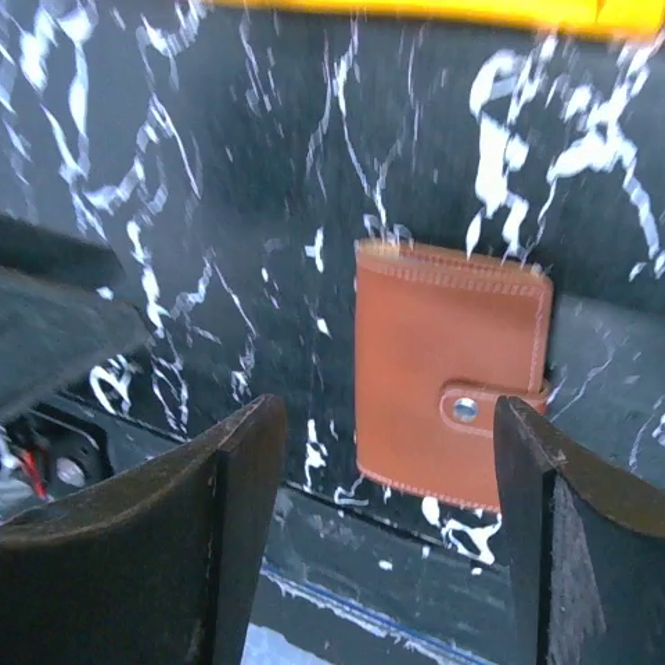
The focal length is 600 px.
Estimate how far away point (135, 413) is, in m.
0.34
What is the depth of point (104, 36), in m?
0.25
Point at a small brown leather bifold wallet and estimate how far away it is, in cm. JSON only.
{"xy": [450, 311], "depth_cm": 21.5}
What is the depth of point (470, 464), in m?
0.24
